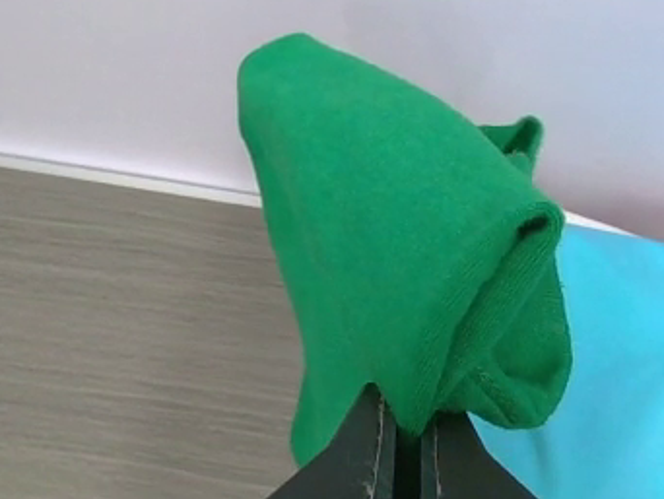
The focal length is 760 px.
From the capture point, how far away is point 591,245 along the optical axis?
0.458 metres

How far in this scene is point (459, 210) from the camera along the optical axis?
5.01 inches

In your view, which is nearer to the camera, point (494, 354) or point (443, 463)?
point (443, 463)

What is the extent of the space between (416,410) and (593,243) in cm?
37.7

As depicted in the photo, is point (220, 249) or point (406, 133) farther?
point (220, 249)

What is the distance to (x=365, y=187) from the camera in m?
0.151

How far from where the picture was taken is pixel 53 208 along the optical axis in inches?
23.40

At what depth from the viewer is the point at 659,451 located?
1.305 feet

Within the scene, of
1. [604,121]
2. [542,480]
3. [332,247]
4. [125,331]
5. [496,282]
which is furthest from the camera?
[125,331]

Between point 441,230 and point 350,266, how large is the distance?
2.2cm

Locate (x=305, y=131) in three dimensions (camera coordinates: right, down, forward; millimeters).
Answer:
(-6, -27, 180)

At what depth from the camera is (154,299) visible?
1.821ft

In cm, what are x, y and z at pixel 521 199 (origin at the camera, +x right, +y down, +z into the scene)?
(3.1, -0.8, 12.1)

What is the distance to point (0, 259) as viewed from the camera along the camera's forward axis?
22.68 inches

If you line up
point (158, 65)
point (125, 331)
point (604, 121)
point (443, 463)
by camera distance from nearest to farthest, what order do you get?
point (443, 463)
point (604, 121)
point (158, 65)
point (125, 331)

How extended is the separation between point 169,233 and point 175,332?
0.262 ft

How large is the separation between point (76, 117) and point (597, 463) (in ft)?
1.383

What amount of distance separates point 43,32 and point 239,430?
0.273 m

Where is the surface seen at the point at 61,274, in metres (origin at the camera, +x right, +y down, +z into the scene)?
(-0.191, 0.019, 0.568)

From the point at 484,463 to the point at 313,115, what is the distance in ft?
0.351

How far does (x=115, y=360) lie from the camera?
534 mm

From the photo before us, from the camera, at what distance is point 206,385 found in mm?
521

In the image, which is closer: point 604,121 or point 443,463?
point 443,463
